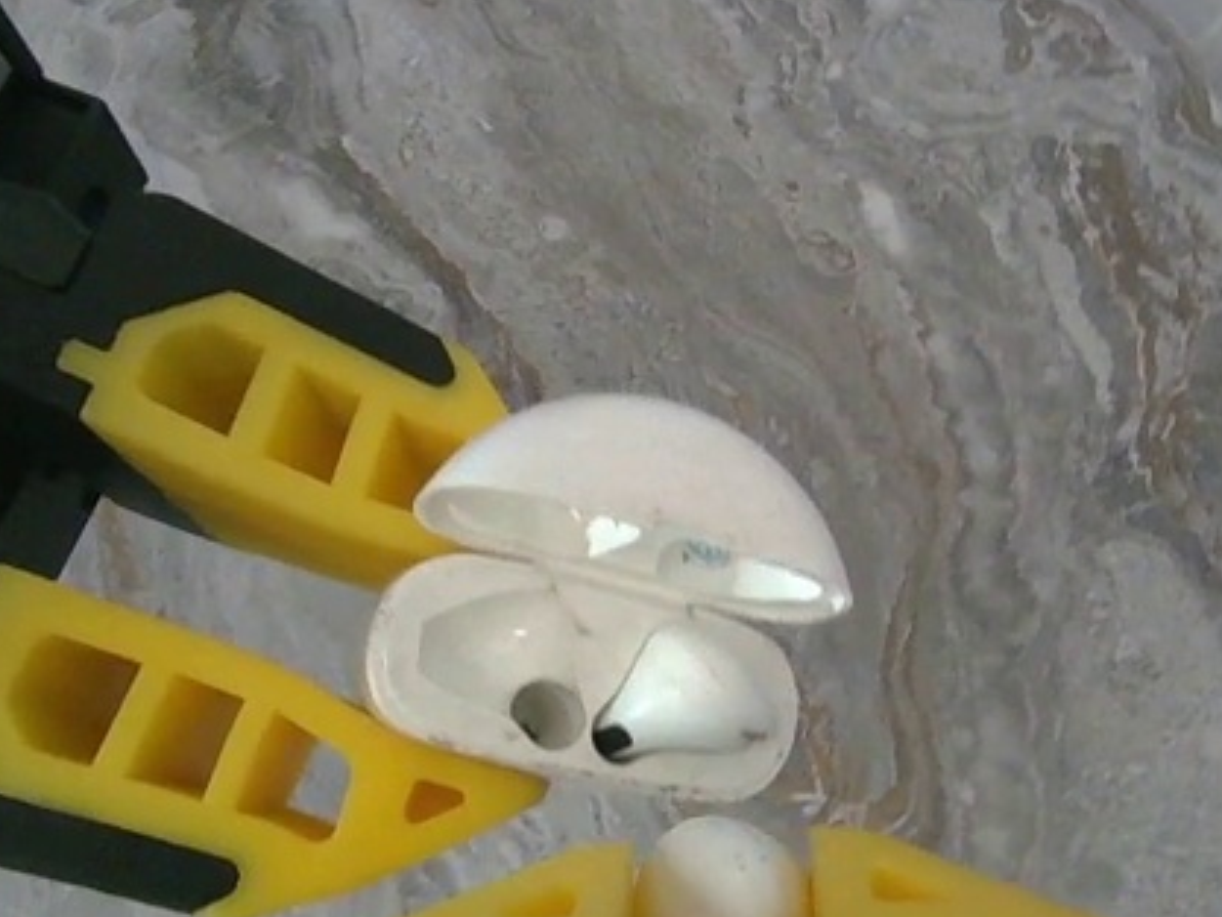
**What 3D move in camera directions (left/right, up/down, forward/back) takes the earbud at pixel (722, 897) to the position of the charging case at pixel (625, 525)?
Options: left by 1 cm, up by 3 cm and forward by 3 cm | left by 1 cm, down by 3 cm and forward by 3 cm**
left by 1 cm, up by 3 cm and forward by 3 cm

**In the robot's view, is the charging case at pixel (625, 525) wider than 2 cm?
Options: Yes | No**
Yes

